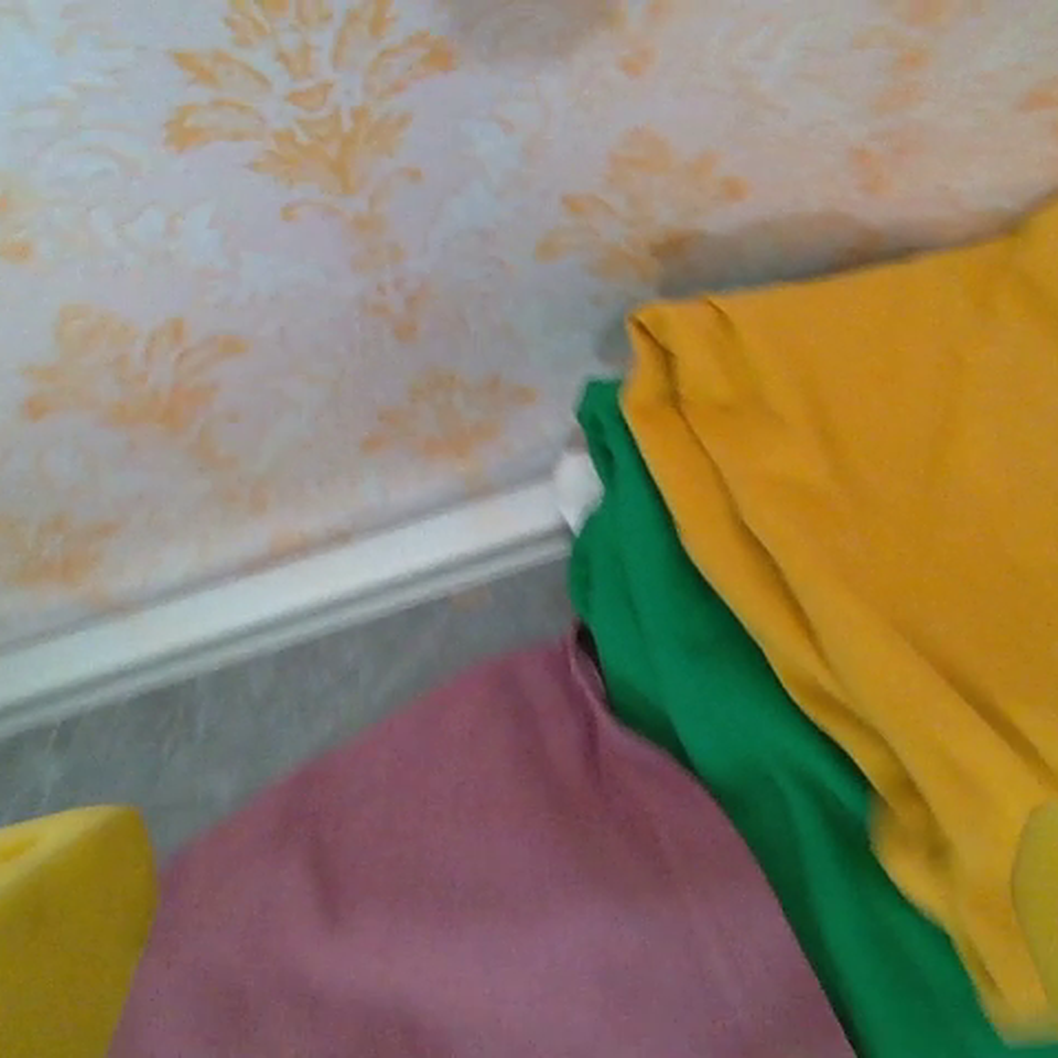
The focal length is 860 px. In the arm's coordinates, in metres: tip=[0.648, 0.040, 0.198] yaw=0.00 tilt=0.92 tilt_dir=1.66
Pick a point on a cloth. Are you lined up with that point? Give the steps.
Cloth: at (490, 880)
Spot straight below the gripper: (649, 908)
Gap right in the picture ≈ -0.048 m
Gap up in the picture ≈ 0.008 m
Picture right, in the arm's axes = (cos(yaw), sin(yaw)) = (cos(0.00), sin(0.00)) = (1.000, 0.000)
Picture up, in the arm's axes = (-sin(yaw), cos(yaw)) = (0.000, 1.000)
Move = gap right × picture right + gap up × picture up = -0.048 × (1.000, 0.000) + 0.008 × (0.000, 1.000) = (-0.048, 0.008) m
Target = tip + move = (0.648, 0.040) + (-0.048, 0.008) = (0.600, 0.048) m
Length of the move = √((-0.048)² + 0.008²) = 0.049 m
Lined up (within 0.02 m)? 0.049 ≥ 0.02, so no
